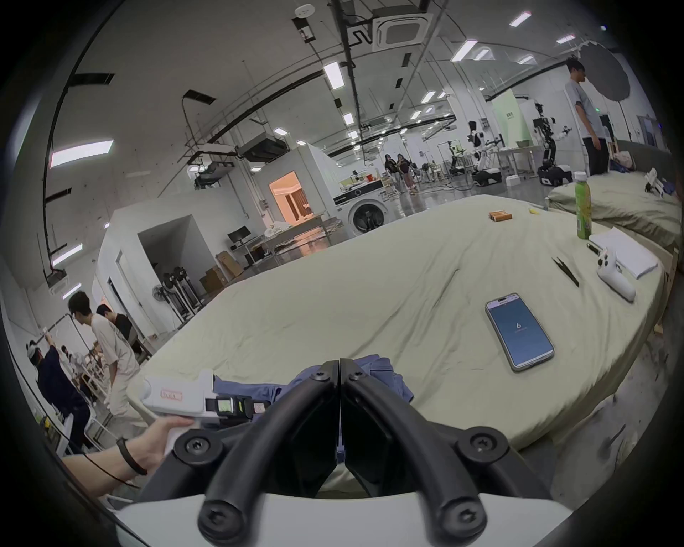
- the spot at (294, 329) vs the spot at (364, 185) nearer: The spot at (294, 329)
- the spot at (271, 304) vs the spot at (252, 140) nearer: The spot at (271, 304)
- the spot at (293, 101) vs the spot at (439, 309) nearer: The spot at (439, 309)
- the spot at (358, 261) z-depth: 817 mm
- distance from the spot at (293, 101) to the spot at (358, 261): 8541 mm
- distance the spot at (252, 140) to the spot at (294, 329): 6465 mm
